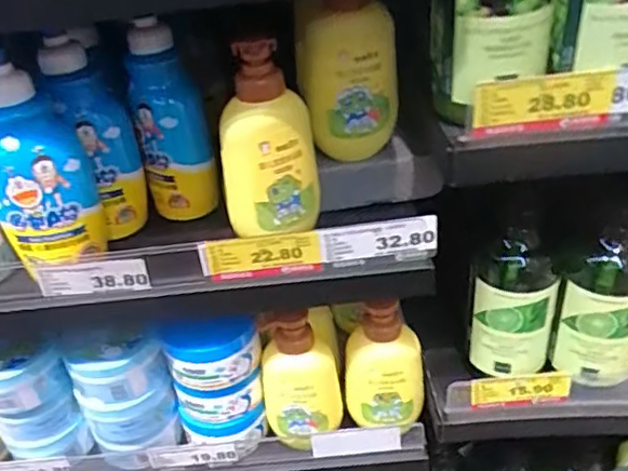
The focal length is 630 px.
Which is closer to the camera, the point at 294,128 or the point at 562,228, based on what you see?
the point at 294,128

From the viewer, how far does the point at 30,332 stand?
0.522 m

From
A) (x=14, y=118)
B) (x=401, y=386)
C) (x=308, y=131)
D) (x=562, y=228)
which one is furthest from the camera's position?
(x=401, y=386)

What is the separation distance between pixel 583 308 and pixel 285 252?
0.281 meters

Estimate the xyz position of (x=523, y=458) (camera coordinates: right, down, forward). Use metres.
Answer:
(0.236, 0.251, 0.727)

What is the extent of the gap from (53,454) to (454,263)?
45.4cm

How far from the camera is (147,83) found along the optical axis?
51.8 cm

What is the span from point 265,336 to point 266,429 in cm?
12.9

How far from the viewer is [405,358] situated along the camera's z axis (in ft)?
1.980

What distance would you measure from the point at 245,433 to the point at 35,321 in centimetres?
24.8

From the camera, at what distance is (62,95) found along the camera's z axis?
48.7cm

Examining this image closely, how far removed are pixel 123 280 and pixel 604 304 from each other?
41.7 cm

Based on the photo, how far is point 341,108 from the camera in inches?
20.06

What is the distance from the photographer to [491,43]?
0.434m

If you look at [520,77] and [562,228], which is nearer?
[520,77]

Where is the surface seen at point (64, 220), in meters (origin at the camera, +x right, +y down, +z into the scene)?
(-0.195, -0.011, 0.482)

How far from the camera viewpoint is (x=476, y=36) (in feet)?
1.411

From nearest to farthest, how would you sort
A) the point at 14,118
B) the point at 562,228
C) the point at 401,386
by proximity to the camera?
the point at 14,118, the point at 562,228, the point at 401,386

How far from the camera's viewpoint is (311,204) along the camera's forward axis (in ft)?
1.706

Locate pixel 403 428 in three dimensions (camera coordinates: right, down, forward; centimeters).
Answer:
(9.1, 19.7, 65.2)

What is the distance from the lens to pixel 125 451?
639 mm

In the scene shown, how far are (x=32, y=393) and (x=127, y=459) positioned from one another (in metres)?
0.127

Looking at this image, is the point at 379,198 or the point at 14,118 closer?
the point at 14,118
